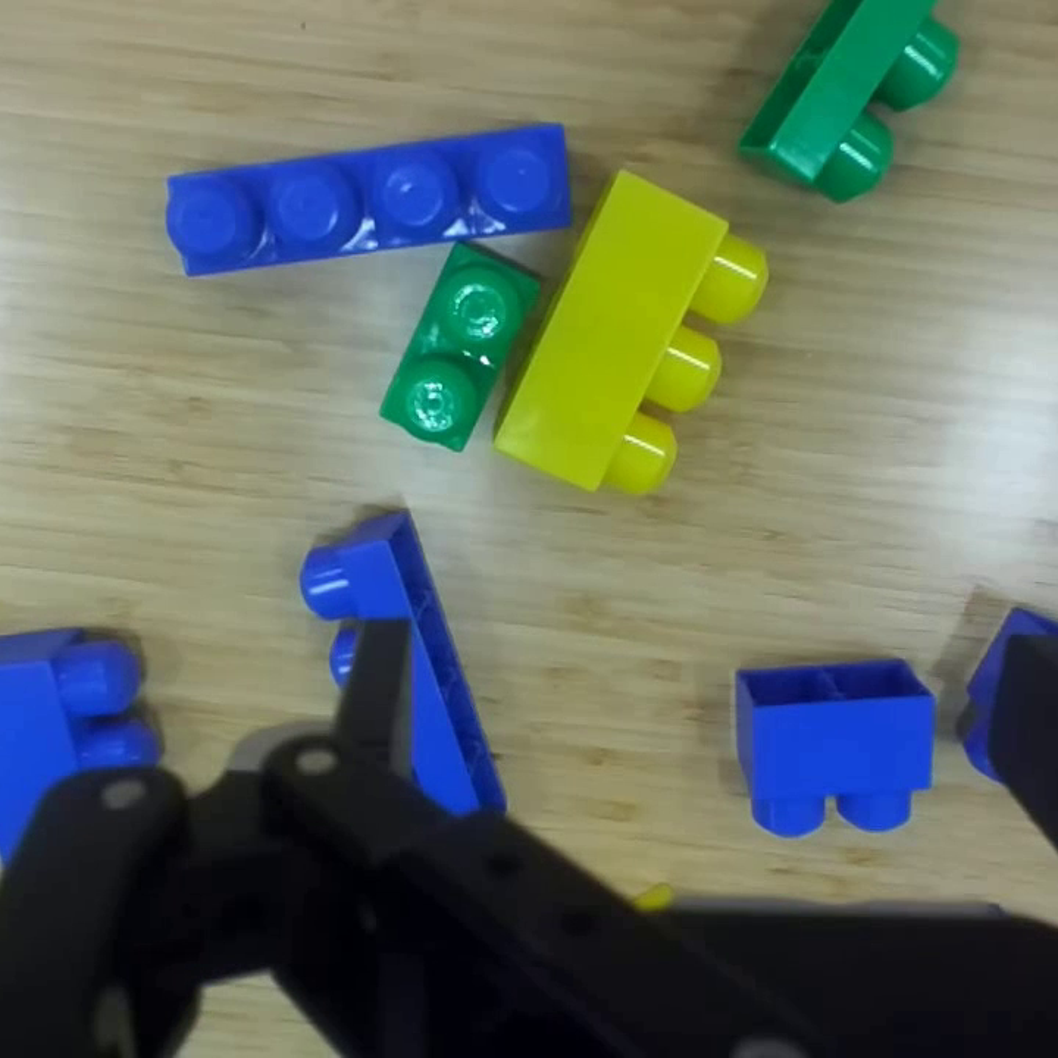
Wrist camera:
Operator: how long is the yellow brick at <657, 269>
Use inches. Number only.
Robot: 3.7
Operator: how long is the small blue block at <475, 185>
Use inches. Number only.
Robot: 4.8
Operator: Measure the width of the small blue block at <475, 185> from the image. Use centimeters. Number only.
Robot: 3.0
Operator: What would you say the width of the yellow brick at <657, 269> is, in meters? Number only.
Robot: 0.058
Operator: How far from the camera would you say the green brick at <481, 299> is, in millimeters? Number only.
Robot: 337
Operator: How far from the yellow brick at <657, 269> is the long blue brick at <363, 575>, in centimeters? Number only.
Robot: 14.1
